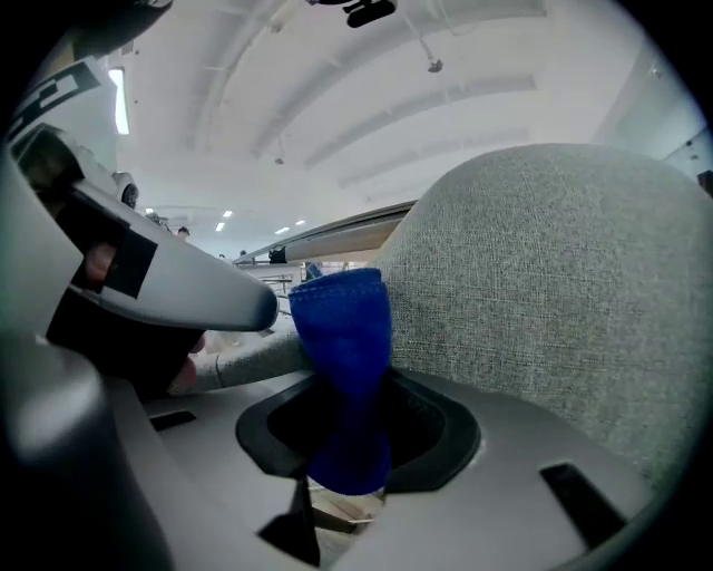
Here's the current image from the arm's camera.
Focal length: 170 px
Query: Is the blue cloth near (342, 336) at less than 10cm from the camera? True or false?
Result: true
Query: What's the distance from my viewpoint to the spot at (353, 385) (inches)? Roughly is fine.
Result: 3in
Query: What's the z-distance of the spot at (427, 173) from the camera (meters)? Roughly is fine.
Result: 4.38m
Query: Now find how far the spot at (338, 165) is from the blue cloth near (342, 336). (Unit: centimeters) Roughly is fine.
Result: 528cm
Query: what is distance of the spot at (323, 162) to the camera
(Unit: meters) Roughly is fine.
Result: 3.94m
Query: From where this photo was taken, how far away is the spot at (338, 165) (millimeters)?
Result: 4149mm
